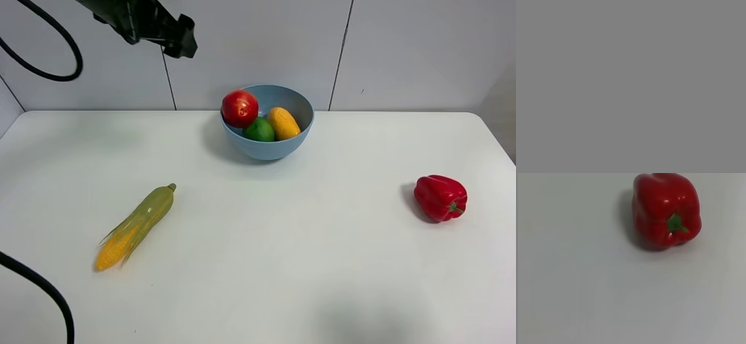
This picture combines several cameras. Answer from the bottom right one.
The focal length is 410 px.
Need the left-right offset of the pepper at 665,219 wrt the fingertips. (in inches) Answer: With respect to the gripper tips, the lateral displacement of the pepper at 665,219 is 0.6 inches to the right.
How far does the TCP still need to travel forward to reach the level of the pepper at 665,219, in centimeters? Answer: To be level with the pepper at 665,219, the gripper must still advance 29.7 centimeters.
